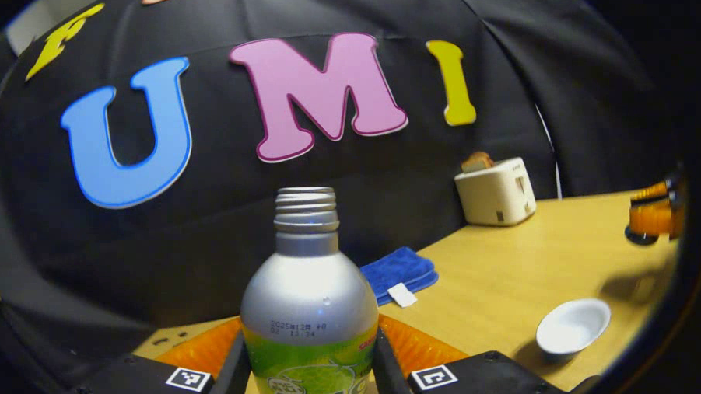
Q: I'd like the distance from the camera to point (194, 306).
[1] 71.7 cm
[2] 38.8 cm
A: 2
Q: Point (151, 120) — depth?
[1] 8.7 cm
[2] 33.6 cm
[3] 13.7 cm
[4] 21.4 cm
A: 2
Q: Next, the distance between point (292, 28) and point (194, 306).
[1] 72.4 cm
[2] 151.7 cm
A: 1
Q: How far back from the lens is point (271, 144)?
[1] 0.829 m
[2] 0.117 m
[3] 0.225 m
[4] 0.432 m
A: 4
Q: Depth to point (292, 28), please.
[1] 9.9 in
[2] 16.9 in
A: 2
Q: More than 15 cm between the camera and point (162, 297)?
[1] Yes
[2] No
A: 1
